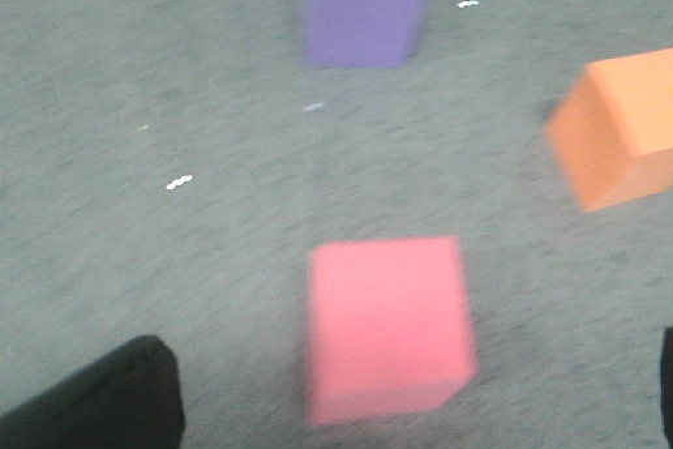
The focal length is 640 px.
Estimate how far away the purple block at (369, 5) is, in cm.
34.4
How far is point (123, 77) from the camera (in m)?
0.35
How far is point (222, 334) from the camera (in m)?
0.30
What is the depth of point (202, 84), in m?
0.36
